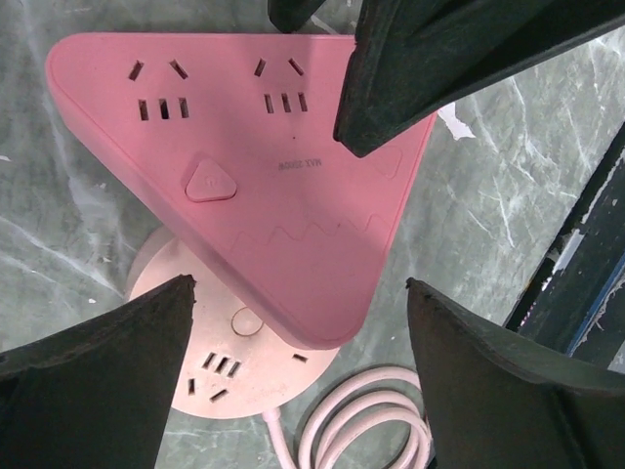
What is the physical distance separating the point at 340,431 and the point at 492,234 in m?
0.154

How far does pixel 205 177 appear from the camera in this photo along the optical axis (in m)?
0.135

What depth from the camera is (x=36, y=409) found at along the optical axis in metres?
0.066

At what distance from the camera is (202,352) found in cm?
18.0

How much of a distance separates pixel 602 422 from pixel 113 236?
0.593 feet

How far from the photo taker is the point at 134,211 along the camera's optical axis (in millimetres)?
182

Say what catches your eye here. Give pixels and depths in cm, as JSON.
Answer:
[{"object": "strip", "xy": [246, 166], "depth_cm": 14.1}, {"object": "round socket", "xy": [226, 376], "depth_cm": 18.8}]

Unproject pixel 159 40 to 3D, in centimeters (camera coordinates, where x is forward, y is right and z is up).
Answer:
(14.2, -5.2, 6.5)

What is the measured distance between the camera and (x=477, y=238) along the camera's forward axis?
257 mm

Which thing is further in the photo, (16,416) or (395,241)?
(395,241)

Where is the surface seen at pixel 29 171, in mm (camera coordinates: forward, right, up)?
(164, -110, 25)

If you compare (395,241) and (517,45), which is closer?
(517,45)

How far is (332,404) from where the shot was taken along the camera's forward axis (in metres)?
0.247

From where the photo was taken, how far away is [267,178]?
142mm

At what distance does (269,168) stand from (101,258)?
0.305ft

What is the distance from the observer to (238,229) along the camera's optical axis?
13.6cm

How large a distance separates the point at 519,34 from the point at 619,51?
211mm

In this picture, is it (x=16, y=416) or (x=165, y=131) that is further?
(x=165, y=131)
